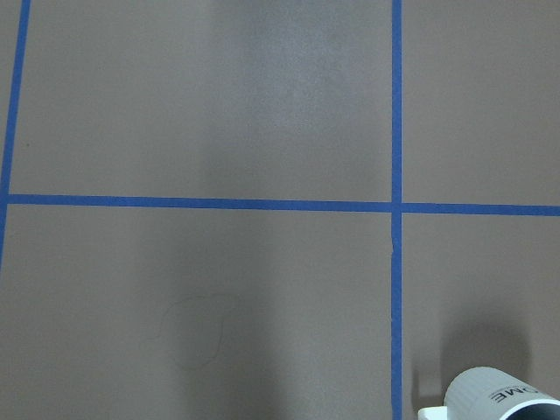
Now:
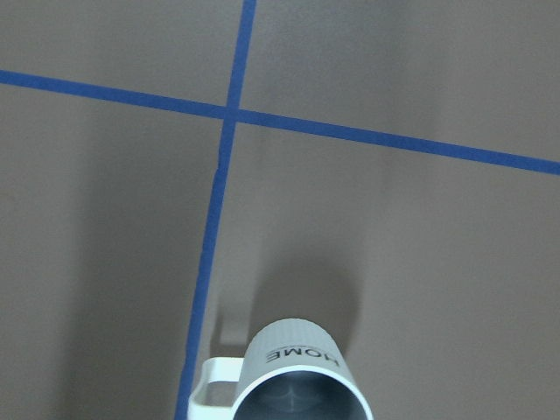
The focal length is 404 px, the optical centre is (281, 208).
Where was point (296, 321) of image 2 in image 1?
[483, 369]
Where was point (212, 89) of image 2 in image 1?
[379, 191]
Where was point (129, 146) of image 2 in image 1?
[321, 244]
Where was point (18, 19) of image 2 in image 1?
[225, 160]
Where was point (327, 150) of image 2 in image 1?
[478, 224]
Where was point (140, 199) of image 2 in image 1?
[336, 285]
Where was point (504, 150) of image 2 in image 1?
out of view
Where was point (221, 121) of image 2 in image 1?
[390, 214]
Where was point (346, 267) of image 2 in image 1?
[512, 317]
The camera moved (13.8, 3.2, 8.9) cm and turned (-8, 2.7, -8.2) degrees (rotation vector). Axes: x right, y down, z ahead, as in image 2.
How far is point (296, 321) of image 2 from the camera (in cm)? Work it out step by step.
Same point in image 1: (483, 369)
Lens distortion: small
With the camera's turn undone = (483, 369) rotated by (8, -2.7, 8.2) degrees = (432, 328)
Disparity in x = 432 - 296 = 136 px
Pixels from centre = 432 - 281 = 151 px
Depth = (focal length * move right - pixels from centre * move ahead) / disparity = (404 * 13.8 - 151 * 8.9) / 136 = (5575.2 - 1343.9) / 136 = 4231.3 / 136 = 31.1 cm
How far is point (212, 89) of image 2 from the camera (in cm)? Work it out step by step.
Same point in image 1: (379, 191)
Lens distortion: small
With the camera's turn undone = (379, 191) rotated by (8, -2.7, 8.2) degrees = (366, 147)
Disparity in x = 366 - 212 = 154 px
Pixels from centre = 366 - 281 = 85 px
Depth = (focal length * move right - pixels from centre * move ahead) / disparity = (404 * 13.8 - 85 * 8.9) / 154 = (5575.2 - 756.5) / 154 = 4818.7 / 154 = 31.3 cm
